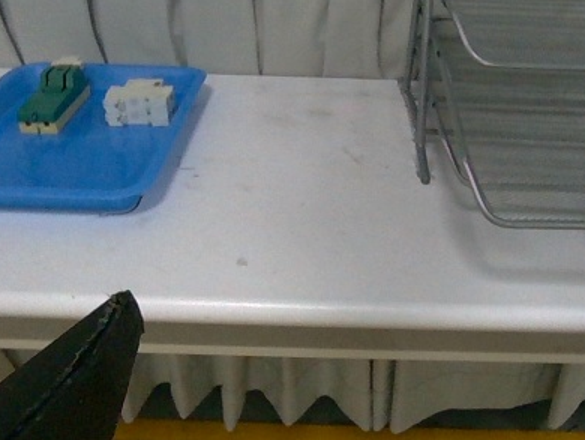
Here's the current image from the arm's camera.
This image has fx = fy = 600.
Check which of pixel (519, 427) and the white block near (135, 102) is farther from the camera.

Pixel (519, 427)

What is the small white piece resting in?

The blue tray

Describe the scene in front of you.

You are looking at a white tabletop with a blue tray on the left, holding a green and cream block-like piece and a white one. A grey wire rack stands on the right, and pale pleated curtains hang behind the table. A dark gripper finger pokes in at the lower left, and some pale fabric hangs below the table's edge.

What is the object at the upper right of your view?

A grey metal wire rack

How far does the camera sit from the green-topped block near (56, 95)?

Around 71.3 cm

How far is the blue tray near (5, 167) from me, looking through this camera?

Around 63.8 cm

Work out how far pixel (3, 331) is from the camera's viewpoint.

Around 49.6 cm

